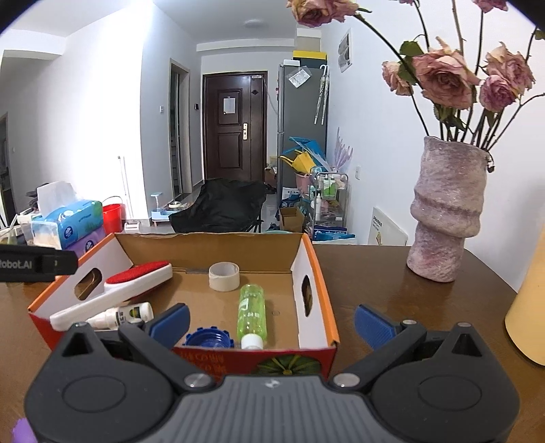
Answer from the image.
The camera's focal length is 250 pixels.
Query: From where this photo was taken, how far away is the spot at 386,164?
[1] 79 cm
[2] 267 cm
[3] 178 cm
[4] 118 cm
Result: [4] 118 cm
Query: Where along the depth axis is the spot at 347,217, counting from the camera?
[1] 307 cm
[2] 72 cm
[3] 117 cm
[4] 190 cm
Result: [4] 190 cm
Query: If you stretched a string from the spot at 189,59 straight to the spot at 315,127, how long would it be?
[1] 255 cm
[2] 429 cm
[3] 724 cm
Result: [1] 255 cm
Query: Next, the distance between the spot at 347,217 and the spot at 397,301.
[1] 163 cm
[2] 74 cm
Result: [1] 163 cm
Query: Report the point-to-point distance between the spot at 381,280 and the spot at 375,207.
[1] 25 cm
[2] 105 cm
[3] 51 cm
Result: [2] 105 cm
